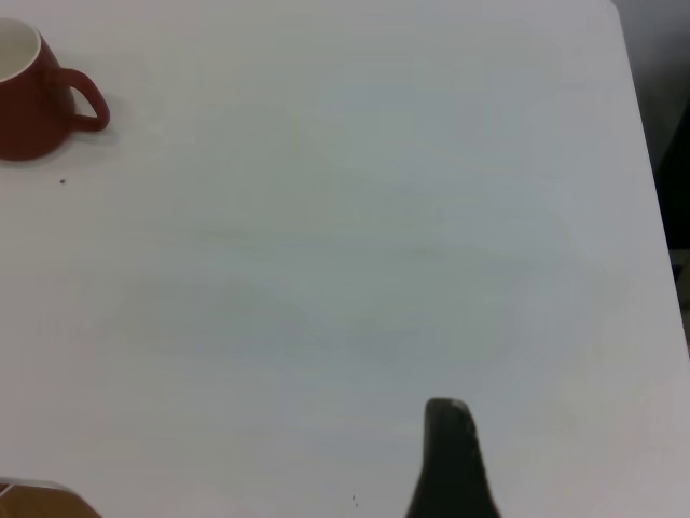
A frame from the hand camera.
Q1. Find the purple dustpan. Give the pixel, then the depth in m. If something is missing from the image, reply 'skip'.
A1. skip

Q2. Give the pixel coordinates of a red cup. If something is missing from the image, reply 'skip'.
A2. (x=28, y=103)

